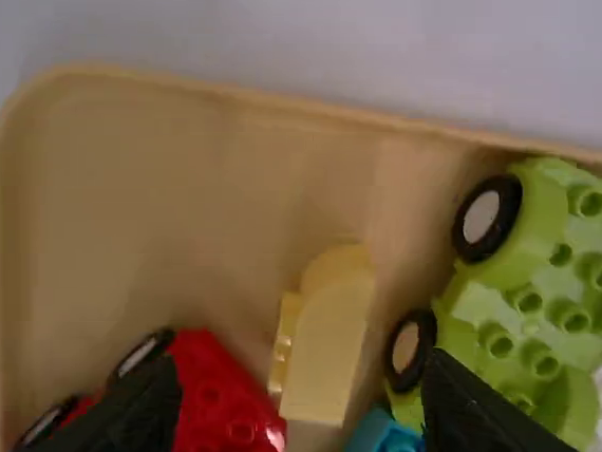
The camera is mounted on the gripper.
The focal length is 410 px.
Which is nearest the camera out of the point at (110,409) and the point at (416,232)? Reply in plain English.
The point at (110,409), it seems.

The point at (386,373) — depth, in inches? Reply in plain English.
I'd say 5.8 in.

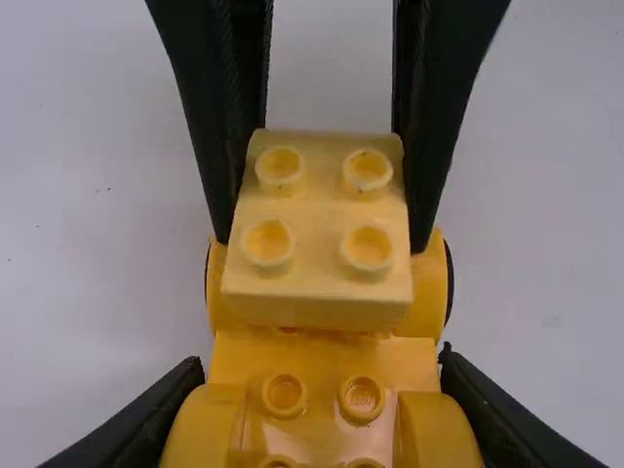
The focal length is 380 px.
Which is nearest the camera out of the point at (453,193) and the point at (36,304)? Reply in plain English.
The point at (36,304), it seems.

The point at (530,368) — depth, in inches? Reply in plain English.
I'd say 4.1 in.

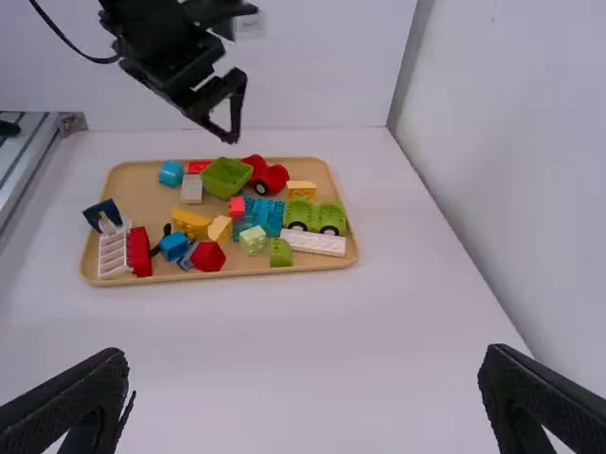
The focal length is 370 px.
Which is nearest the camera out of the point at (551,386) and the point at (354,348)? Reply in plain English.
The point at (551,386), it seems.

The point at (593,329) — depth, in inches? Reply in plain English.
I'd say 16.1 in.

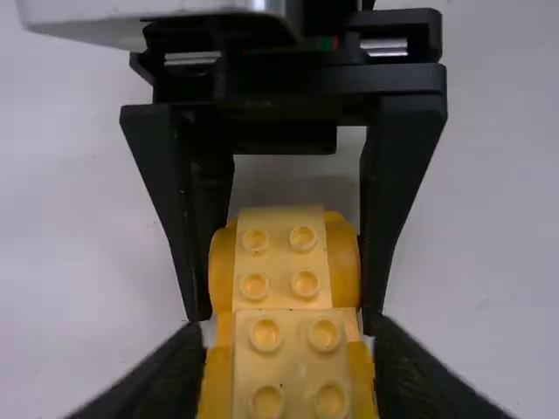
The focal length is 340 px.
Which is nearest the camera out of the point at (175,152) and the point at (141,264)? Reply in plain English.
The point at (175,152), it seems.

The point at (112,65) — depth, in inches? Reply in plain English.
I'd say 9.7 in.

